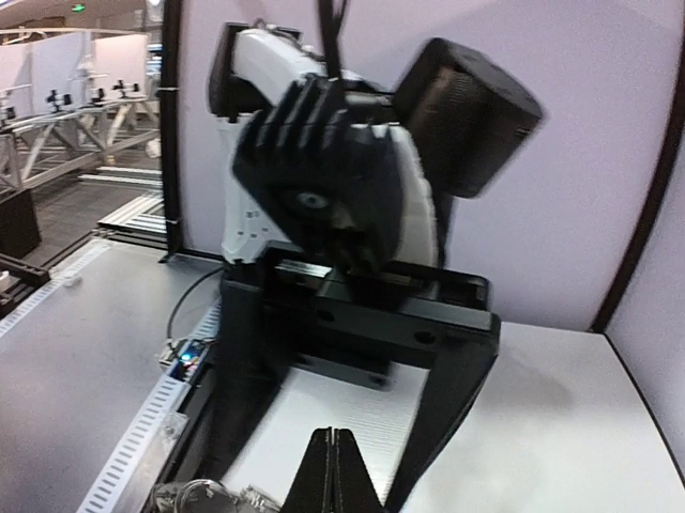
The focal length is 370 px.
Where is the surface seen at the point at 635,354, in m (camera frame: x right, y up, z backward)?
(0.645, -0.207, -0.578)

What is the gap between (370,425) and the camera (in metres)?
0.454

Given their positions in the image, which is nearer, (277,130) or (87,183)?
(277,130)

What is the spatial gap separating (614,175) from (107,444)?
95.8 cm

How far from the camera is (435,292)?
0.443ft

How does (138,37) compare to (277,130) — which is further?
(138,37)

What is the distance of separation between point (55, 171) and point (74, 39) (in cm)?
151.1

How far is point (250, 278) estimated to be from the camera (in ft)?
0.494

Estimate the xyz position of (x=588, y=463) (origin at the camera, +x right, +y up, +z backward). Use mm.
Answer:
(373, -301, -386)

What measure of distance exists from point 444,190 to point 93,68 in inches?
181.37

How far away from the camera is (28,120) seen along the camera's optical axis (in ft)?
8.622

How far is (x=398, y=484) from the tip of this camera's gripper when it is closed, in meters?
0.030

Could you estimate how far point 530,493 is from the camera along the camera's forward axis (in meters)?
0.355

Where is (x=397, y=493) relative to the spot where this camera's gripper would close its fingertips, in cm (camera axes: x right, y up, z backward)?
(2.0, -2.3, -0.5)

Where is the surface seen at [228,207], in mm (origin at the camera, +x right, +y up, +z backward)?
(-141, 67, -480)

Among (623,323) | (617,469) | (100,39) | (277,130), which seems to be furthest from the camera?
(100,39)

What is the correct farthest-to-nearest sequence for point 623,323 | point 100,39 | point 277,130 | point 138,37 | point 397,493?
1. point 138,37
2. point 100,39
3. point 623,323
4. point 397,493
5. point 277,130

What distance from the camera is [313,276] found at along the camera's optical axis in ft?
0.481

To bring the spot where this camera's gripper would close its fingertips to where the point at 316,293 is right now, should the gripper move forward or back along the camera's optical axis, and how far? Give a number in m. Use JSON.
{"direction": "forward", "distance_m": 0.044}

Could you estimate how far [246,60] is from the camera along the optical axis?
1.118 ft

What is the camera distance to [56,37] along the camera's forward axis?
8.692ft

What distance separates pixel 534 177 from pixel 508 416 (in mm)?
425

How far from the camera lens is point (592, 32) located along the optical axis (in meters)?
0.456

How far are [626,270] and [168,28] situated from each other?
3.569ft

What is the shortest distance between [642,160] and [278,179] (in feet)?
2.660

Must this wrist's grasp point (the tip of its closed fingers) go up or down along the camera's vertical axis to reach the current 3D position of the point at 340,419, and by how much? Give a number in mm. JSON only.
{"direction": "down", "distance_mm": 165}
